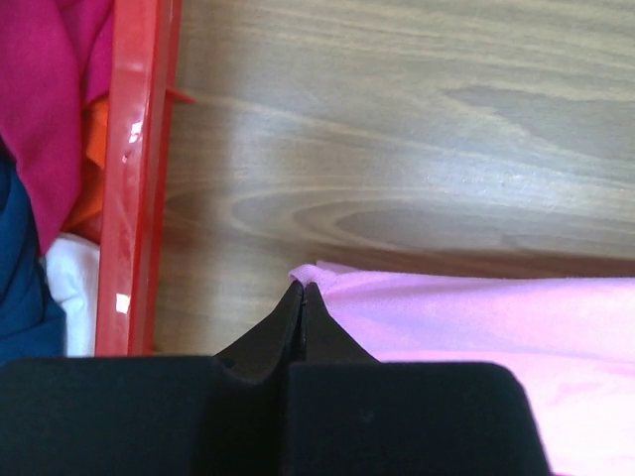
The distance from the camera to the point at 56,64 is 15 centimeters.
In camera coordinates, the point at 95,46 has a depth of 16 centimeters.
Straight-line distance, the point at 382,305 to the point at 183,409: 19 centimeters.
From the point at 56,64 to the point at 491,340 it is 25 centimeters.
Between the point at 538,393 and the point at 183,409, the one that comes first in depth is the point at 183,409.
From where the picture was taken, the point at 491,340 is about 22 centimeters away.
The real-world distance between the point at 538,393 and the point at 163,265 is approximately 23 centimeters.
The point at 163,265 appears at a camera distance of 21 centimeters.
